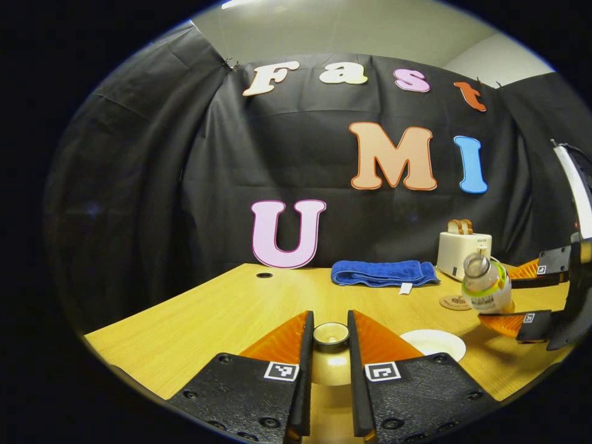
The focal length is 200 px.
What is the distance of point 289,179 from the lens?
0.789 m

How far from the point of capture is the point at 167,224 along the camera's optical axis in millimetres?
663

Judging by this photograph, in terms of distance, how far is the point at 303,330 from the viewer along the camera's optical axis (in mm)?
120

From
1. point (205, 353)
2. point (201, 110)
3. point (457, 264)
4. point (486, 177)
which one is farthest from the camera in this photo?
point (201, 110)

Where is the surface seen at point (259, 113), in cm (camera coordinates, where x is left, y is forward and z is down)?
(20.4, 82.3, -59.4)

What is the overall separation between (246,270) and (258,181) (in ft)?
1.345

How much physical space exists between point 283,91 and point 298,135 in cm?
34.8

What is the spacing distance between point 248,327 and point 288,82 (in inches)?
45.99

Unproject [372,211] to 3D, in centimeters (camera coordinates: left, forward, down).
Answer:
(-28.8, 70.9, -4.5)

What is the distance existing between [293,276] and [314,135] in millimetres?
633

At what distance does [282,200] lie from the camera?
79.8 centimetres

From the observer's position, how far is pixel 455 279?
44.4 cm

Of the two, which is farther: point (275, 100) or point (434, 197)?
point (275, 100)

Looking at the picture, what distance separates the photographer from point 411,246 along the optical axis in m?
0.667

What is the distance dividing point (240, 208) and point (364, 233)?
518 millimetres

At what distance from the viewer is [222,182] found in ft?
2.664

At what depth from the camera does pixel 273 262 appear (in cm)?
76.1

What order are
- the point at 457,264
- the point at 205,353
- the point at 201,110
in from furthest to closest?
the point at 201,110
the point at 457,264
the point at 205,353

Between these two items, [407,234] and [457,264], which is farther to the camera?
[407,234]

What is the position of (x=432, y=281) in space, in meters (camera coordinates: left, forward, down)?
(-0.395, 0.454, 0.203)

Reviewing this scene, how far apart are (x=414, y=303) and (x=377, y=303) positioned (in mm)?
89

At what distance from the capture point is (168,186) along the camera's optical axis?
0.660 metres
